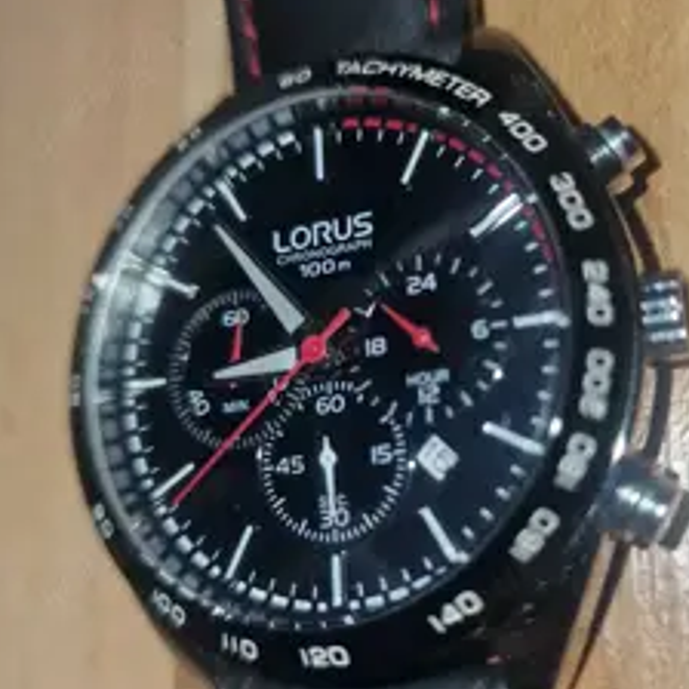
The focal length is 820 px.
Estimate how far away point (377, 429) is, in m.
0.053
